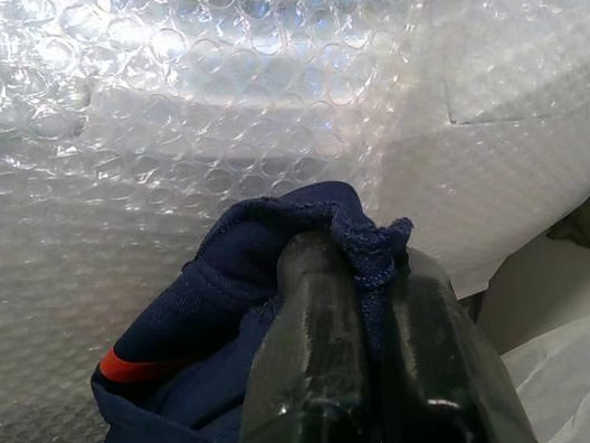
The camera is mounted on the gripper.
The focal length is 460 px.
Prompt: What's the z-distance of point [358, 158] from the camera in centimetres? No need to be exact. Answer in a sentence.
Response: The distance from the camera to point [358, 158] comes out to 16 centimeters.

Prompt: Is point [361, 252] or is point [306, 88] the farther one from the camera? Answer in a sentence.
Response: Of point [361, 252] and point [306, 88], the more remote from the camera is point [306, 88].

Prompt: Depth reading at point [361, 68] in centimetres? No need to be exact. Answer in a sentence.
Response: The z-distance from the camera to point [361, 68] is 13 centimeters.

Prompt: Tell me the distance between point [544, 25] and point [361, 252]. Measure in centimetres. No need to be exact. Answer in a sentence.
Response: Measured point to point, point [544, 25] and point [361, 252] are 16 centimeters apart.

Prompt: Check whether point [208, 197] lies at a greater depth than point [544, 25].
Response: no

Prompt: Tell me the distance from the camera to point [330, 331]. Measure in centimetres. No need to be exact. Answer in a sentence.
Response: Point [330, 331] lies at roughly 6 centimeters from the camera.

